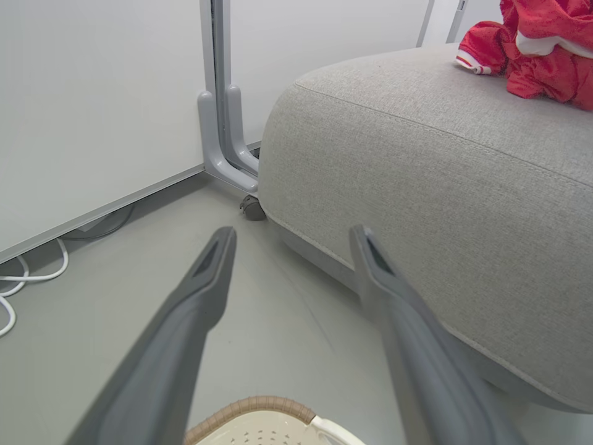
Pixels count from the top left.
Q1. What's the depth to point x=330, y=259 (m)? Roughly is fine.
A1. 0.48m

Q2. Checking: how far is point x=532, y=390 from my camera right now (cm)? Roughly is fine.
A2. 34cm

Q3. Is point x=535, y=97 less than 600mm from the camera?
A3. yes

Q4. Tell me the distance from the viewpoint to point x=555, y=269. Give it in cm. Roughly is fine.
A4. 27cm

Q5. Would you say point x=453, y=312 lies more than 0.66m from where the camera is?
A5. no

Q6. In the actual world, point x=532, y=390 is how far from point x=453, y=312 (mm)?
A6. 130mm

